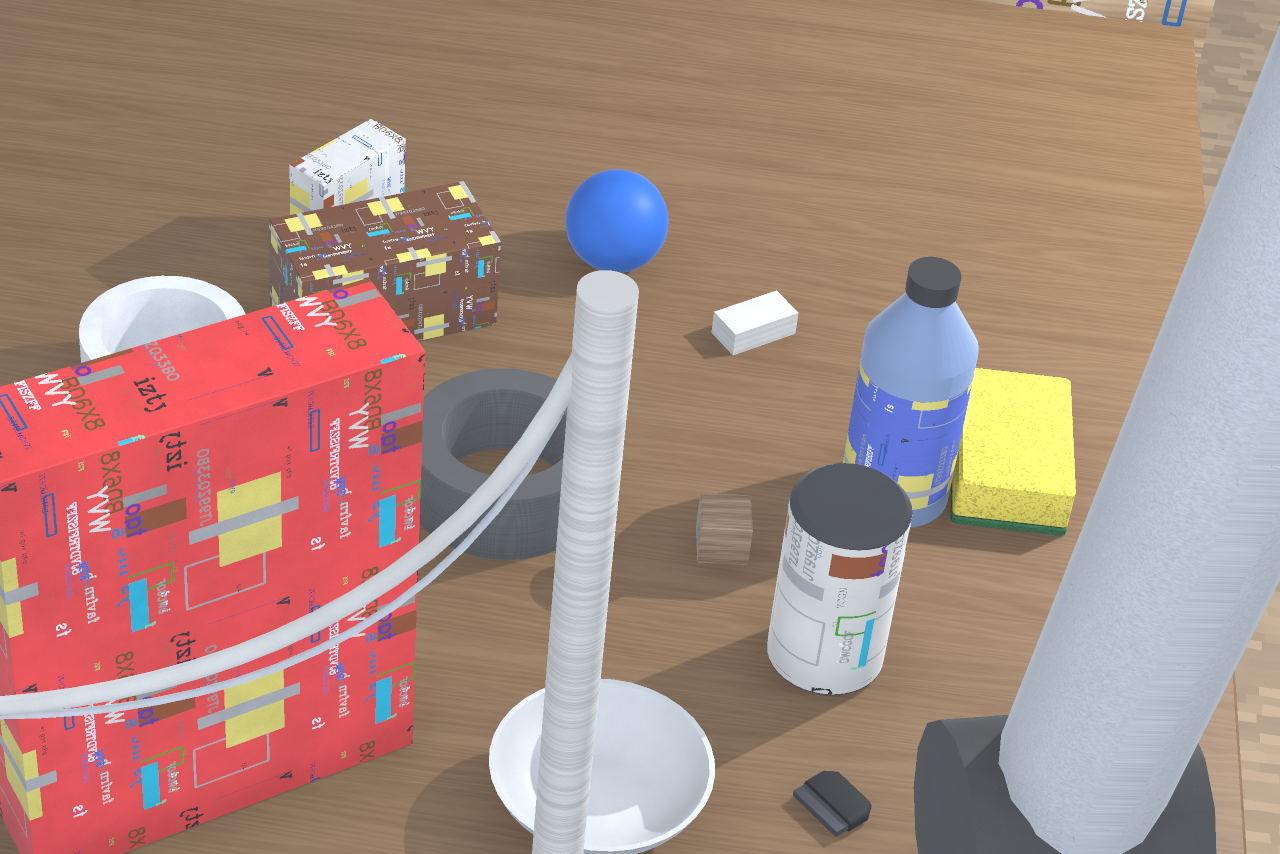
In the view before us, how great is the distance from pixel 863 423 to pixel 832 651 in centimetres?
16.1

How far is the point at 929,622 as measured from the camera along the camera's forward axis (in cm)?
157.6

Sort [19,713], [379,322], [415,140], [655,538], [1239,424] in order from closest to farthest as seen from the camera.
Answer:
[1239,424], [19,713], [379,322], [655,538], [415,140]

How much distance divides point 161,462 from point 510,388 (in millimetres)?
406

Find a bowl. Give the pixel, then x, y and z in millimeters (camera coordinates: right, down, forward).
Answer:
(629,772), at (-6, 185, 1470)

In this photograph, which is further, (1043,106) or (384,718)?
(1043,106)

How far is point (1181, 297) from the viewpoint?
1.00m

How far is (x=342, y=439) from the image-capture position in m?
1.30

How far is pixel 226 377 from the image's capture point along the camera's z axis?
126.6 centimetres

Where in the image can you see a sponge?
(1016, 454)

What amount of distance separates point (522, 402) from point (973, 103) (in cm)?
50.4

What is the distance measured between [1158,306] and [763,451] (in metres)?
0.31

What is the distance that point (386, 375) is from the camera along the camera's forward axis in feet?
4.23

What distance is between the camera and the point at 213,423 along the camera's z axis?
1249mm

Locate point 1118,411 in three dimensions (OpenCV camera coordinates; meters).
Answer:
(0.300, -0.010, 1.727)

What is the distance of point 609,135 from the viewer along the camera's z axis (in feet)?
6.24

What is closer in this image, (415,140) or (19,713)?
(19,713)

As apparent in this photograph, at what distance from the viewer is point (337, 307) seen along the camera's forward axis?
1.31m

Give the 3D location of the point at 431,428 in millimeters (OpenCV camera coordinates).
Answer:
(-121, 1, 1595)
